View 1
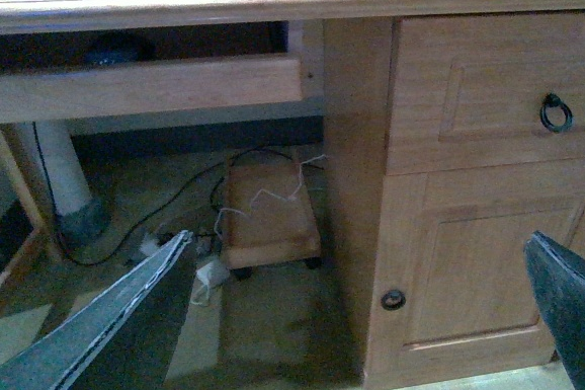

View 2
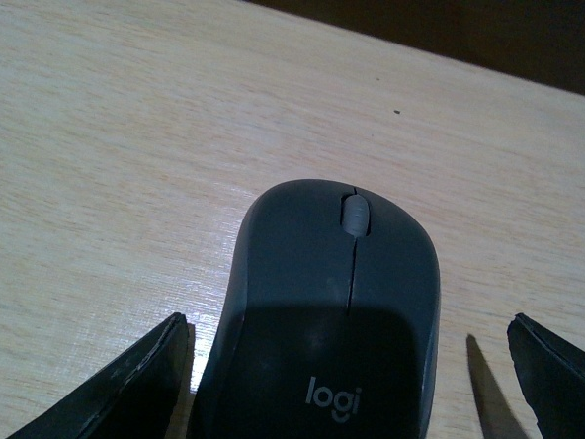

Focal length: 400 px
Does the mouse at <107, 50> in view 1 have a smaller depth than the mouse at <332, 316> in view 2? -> No.
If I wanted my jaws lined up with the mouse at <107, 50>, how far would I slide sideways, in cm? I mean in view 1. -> Left 21.9cm.
